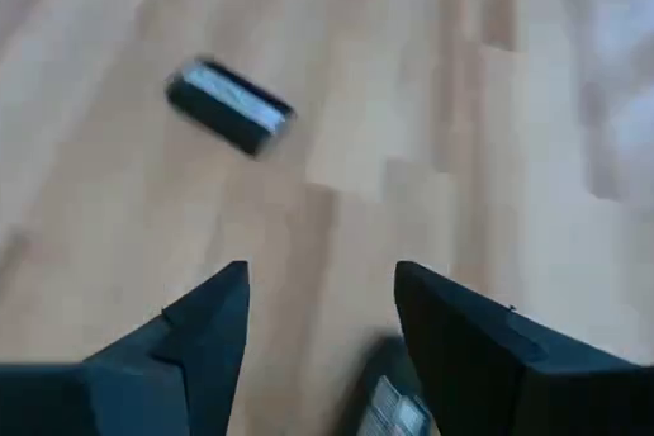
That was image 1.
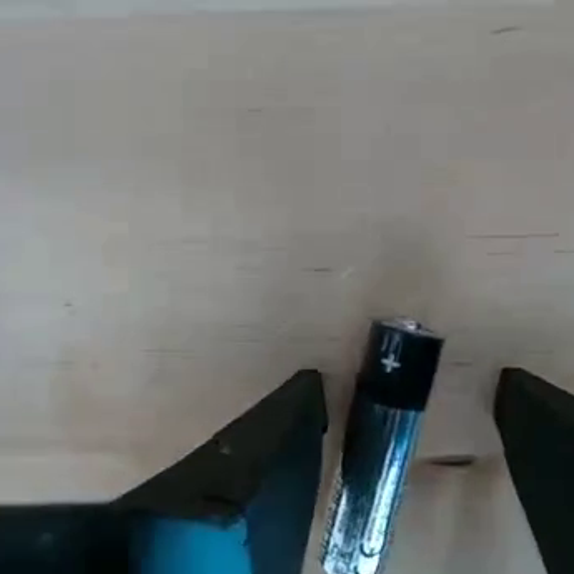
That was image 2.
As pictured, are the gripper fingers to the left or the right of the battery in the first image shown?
right
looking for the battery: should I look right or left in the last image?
right
